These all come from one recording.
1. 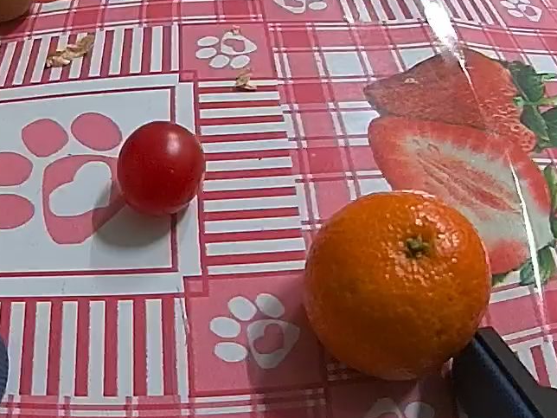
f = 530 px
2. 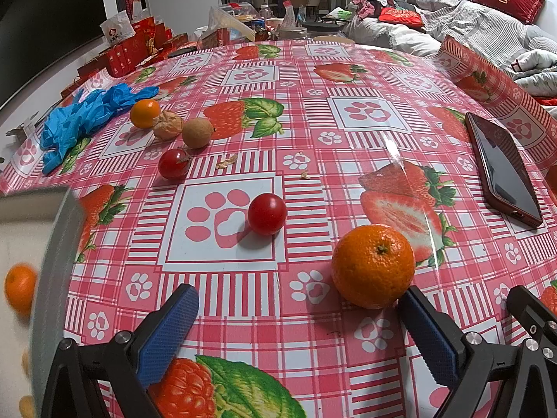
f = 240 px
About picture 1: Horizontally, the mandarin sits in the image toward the right.
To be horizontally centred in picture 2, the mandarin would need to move left.
